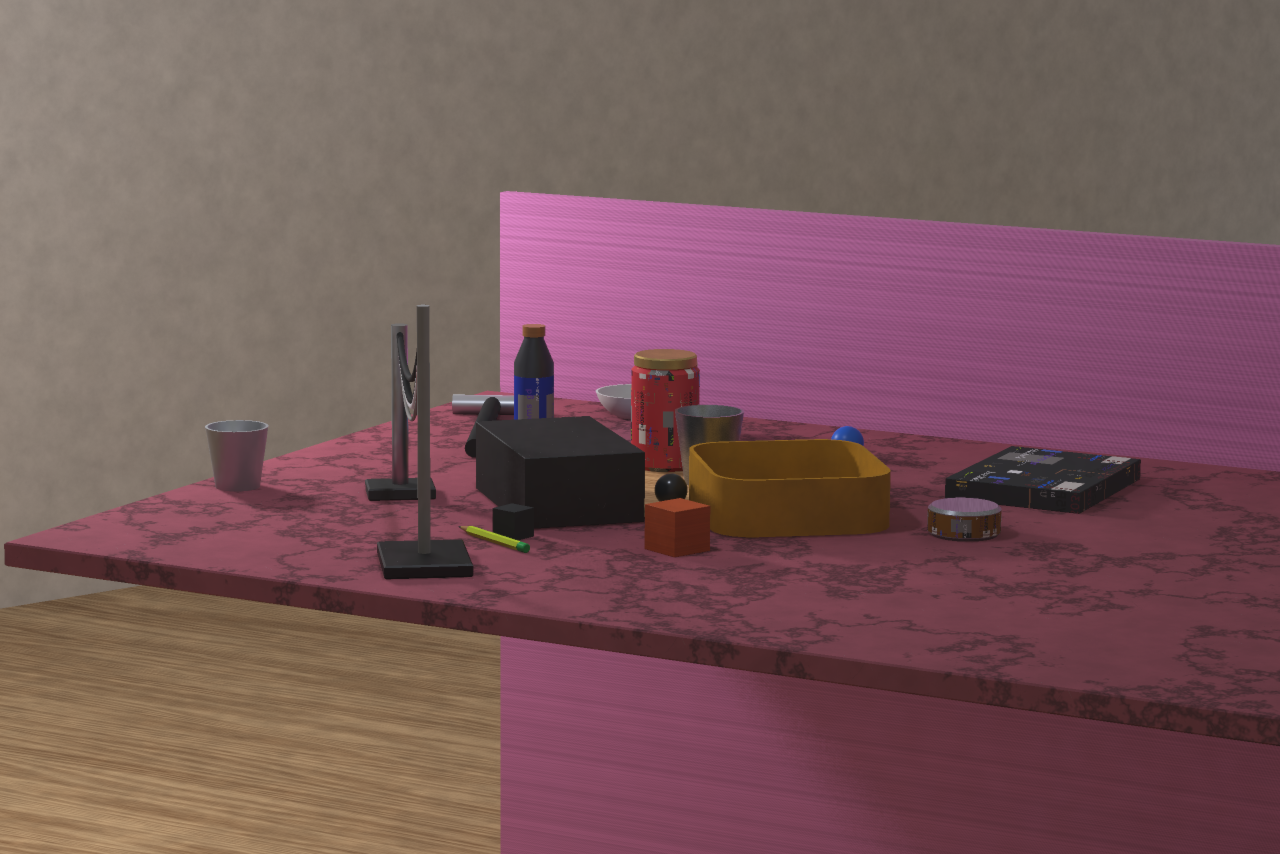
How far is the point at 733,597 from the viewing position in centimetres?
339.2

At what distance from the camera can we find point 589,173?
7.32 metres

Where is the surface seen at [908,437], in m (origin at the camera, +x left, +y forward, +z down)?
(-0.360, 4.261, 0.014)

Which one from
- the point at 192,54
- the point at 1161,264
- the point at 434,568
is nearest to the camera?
the point at 434,568

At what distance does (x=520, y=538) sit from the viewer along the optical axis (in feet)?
11.97

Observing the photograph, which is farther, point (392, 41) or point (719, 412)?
point (392, 41)

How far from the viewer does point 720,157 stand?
755.4cm

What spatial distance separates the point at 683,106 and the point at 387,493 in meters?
3.73

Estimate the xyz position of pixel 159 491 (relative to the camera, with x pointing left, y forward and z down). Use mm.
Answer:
(1016, 6728, 136)

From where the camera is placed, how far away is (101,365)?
659.4 centimetres

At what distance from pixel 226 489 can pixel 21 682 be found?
7.311 feet

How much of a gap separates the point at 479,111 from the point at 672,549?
3644 millimetres

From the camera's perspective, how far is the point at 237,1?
6662mm

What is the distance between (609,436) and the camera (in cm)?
380.9

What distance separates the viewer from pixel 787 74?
764.5 centimetres

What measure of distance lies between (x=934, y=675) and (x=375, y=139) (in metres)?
4.01

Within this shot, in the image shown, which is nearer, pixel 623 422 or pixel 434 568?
pixel 434 568
